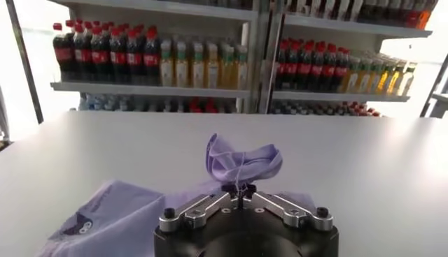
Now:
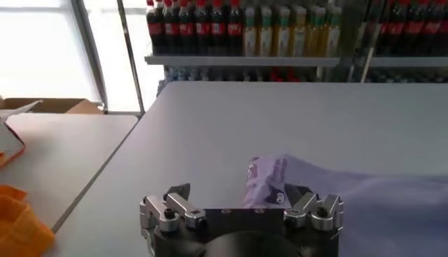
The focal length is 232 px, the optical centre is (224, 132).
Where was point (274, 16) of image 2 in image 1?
[190, 51]
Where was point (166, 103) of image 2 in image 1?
[45, 132]
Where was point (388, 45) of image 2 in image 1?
[288, 82]
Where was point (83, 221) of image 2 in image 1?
out of view
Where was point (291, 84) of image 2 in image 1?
[189, 113]
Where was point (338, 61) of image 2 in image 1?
[249, 94]
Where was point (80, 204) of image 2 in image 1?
out of view
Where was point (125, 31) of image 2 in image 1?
[22, 52]
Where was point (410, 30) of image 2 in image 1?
[302, 70]
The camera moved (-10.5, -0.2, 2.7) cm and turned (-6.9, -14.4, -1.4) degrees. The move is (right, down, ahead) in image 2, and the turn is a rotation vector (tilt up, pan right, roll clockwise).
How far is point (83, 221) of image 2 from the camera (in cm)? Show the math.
Same point in image 1: out of view, so can't triangulate
Depth ≈ 24.8 cm
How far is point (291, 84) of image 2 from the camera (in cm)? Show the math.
Same point in image 1: (189, 113)
Lens distortion: small
With the camera's turn undone = (189, 113) rotated by (6.9, 14.4, 1.4) degrees = (248, 84)
Parallax in x = 248 − 291 = -43 px
Pixels from centre = 248 − 224 = 24 px
Depth = (focal length × move right − pixels from centre × move ahead) ÷ parallax = (232 × (-10.5) − 24 × 2.7) ÷ (-43) = (-2436 − 64.8) ÷ (-43) = -2500.8 ÷ (-43) = 58.2 cm
